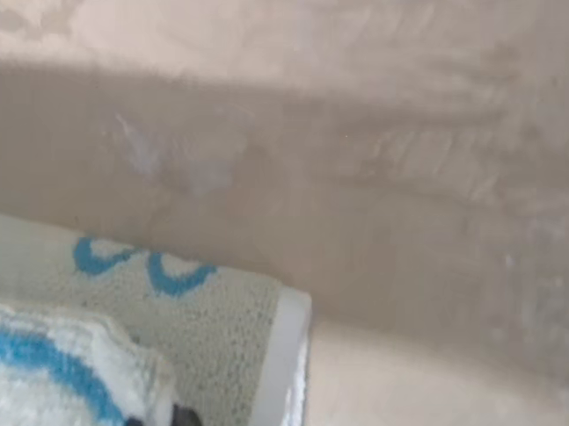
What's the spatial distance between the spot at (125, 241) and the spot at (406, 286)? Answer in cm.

7.6 cm

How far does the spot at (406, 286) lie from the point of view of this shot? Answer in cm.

16.4 cm

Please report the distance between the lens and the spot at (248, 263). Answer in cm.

16.7 cm

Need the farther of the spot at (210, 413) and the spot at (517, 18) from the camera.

the spot at (517, 18)

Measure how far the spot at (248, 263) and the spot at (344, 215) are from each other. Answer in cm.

2.8 cm

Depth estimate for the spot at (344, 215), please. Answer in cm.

16.4 cm

